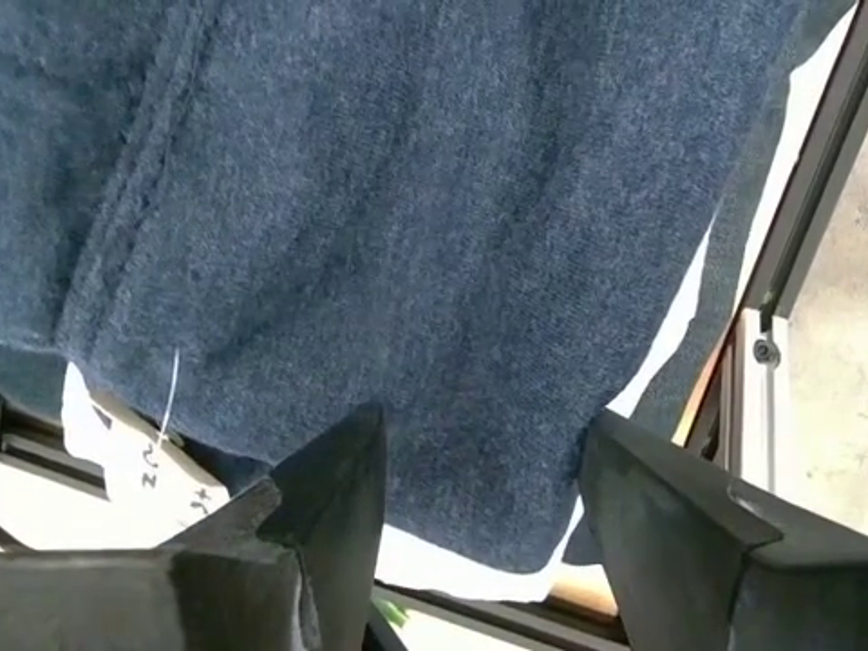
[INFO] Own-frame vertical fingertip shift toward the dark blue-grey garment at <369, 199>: up
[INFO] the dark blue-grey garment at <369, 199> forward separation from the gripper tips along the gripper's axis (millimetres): 24
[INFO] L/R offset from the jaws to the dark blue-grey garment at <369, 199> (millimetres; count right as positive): -21
